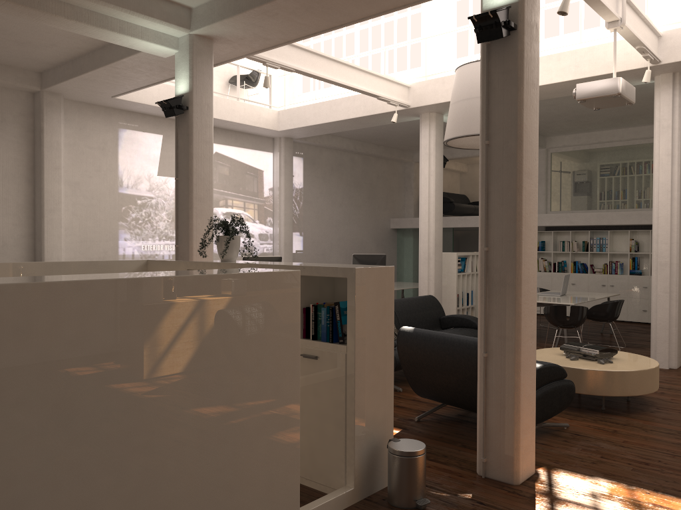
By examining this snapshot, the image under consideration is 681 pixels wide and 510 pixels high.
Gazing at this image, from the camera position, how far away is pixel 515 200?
5.10 meters

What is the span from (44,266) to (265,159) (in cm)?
1057

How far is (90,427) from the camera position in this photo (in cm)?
308

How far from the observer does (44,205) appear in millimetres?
11292

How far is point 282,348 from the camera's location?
4.13 meters

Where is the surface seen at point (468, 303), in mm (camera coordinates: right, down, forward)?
(3073, 1157, 14155)

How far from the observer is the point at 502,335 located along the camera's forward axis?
519 centimetres

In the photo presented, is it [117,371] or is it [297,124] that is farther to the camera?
[297,124]

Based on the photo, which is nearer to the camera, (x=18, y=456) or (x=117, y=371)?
(x=18, y=456)

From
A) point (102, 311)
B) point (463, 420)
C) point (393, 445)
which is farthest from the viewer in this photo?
point (463, 420)

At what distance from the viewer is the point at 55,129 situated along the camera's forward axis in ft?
37.5

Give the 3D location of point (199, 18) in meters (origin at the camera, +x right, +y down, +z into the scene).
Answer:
(-1.90, -3.20, 7.97)

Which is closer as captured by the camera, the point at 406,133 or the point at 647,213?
the point at 647,213

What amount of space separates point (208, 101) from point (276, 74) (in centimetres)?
841

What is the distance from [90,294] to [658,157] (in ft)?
32.5

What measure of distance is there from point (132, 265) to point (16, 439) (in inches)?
154

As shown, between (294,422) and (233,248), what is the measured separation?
95.5 inches

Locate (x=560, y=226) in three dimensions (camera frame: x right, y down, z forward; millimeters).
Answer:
(6285, -827, 16864)

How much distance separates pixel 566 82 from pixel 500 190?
642cm

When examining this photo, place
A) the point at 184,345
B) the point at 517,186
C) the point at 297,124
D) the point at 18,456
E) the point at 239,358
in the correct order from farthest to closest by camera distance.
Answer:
the point at 297,124 > the point at 517,186 > the point at 239,358 > the point at 184,345 > the point at 18,456

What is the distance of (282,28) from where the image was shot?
7939mm

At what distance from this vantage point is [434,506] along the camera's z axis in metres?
4.73

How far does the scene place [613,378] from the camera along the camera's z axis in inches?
283
